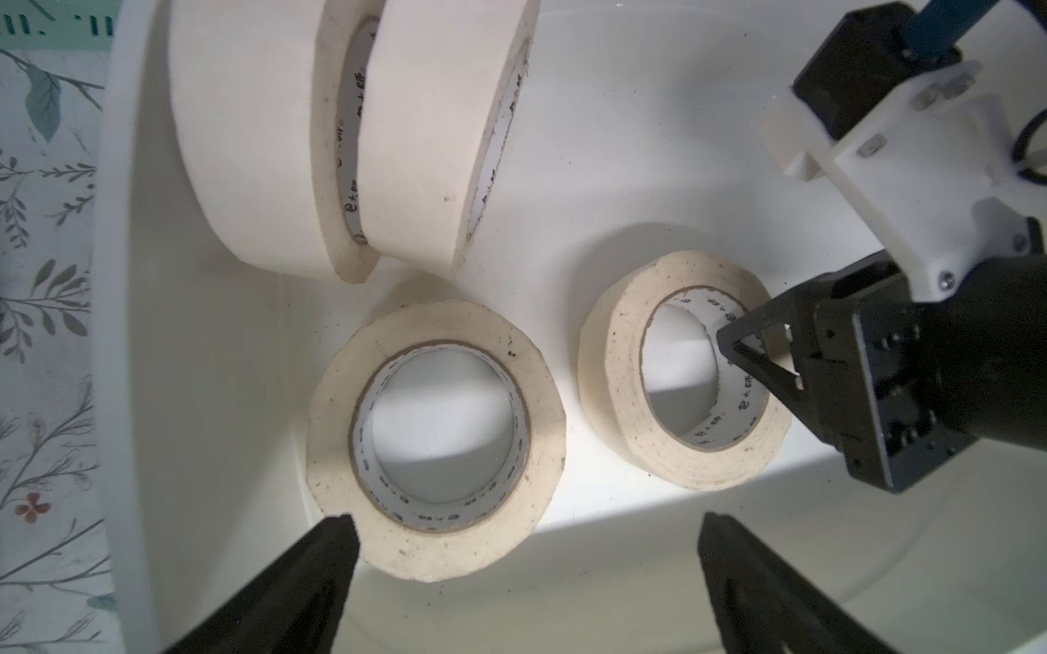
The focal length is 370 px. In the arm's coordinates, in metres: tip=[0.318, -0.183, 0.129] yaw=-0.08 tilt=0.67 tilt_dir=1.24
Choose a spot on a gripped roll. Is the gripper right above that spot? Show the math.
Gripped roll: at (680, 369)
Going straight down, the gripper lands at: (483, 460)
Error right in the image ≈ 0.122 m
Error up in the image ≈ 0.049 m
Image right, in the arm's axes = (cos(yaw), sin(yaw)) = (cos(-0.08), sin(-0.08)) = (0.997, -0.080)
Image up, in the arm's axes = (-sin(yaw), cos(yaw)) = (0.080, 0.997)
Move = error right * image right + error up * image up = 0.122 * (0.997, -0.080) + 0.049 * (0.080, 0.997) = (0.126, 0.039) m
New position = tip + move = (0.318, -0.183) + (0.126, 0.039) = (0.444, -0.144) m
Length of the move = sqrt(0.126^2 + 0.039^2) = 0.132 m
Lined up (within 0.02 m)? 0.132 >= 0.02, so no
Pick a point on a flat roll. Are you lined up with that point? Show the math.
Flat roll: at (437, 442)
Going straight down, the gripper lands at: (483, 460)
Error right in the image ≈ -0.025 m
Error up in the image ≈ 0.009 m
Image right, in the arm's axes = (cos(yaw), sin(yaw)) = (cos(-0.08), sin(-0.08)) = (0.997, -0.080)
Image up, in the arm's axes = (-sin(yaw), cos(yaw)) = (0.080, 0.997)
Move = error right * image right + error up * image up = -0.025 * (0.997, -0.080) + 0.009 * (0.080, 0.997) = (-0.024, 0.011) m
New position = tip + move = (0.318, -0.183) + (-0.024, 0.011) = (0.294, -0.172) m
Length of the move = sqrt((-0.024)^2 + 0.011^2) = 0.026 m
Lined up (within 0.02 m)? 0.026 >= 0.02, so no
